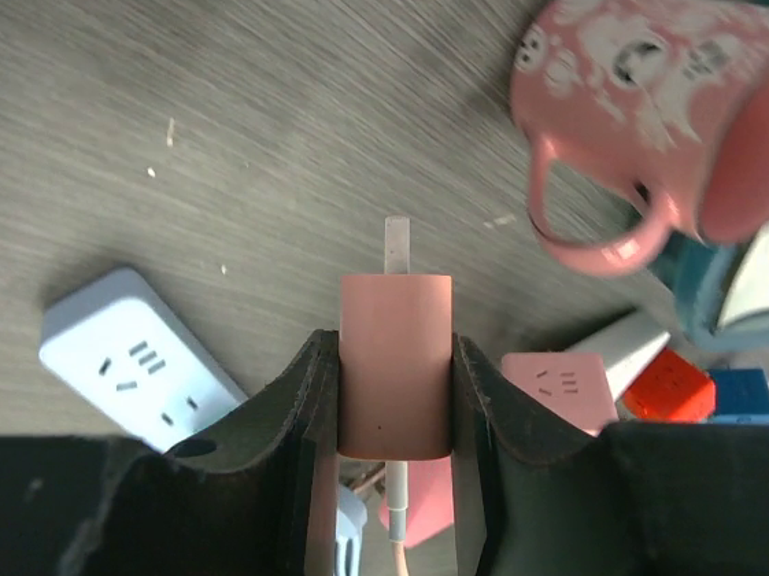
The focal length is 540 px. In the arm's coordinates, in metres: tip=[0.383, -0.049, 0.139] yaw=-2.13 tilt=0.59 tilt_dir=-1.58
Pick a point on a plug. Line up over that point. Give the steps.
Plug: pixel (114, 343)
Spot straight below the gripper: (261, 189)
Offset right in the picture ~ -0.072 m
Offset up in the picture ~ -0.039 m
Picture right, in the arm's axes = (cos(yaw), sin(yaw)) = (cos(-2.13), sin(-2.13)) = (-0.531, -0.848)
Picture up, in the arm's axes = (-sin(yaw), cos(yaw)) = (0.848, -0.531)
Move = offset right * picture right + offset up * picture up = -0.072 * (-0.531, -0.848) + (-0.039) * (0.848, -0.531) = (0.005, 0.082) m
Goal = tip + move = (0.383, -0.049) + (0.005, 0.082) = (0.388, 0.033) m
Length of the move = sqrt(0.005**2 + 0.082**2) = 0.082 m
Lined up before the move (within 0.02 m)? 0.082 >= 0.02, so no
